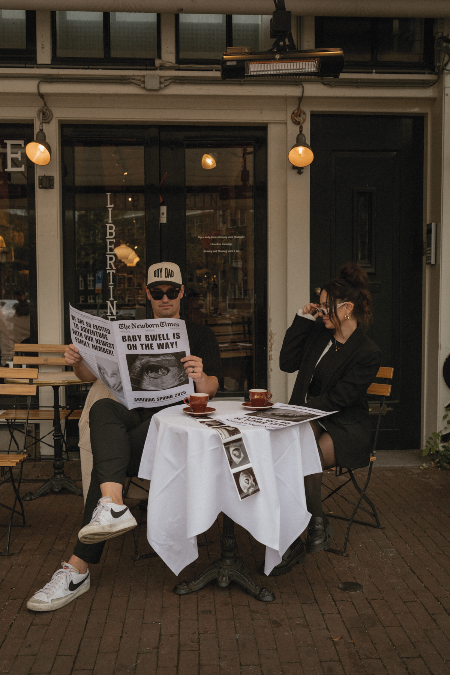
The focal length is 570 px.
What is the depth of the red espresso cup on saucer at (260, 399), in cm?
329.3
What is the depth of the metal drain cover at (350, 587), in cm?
325.4
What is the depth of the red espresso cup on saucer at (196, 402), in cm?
316.0
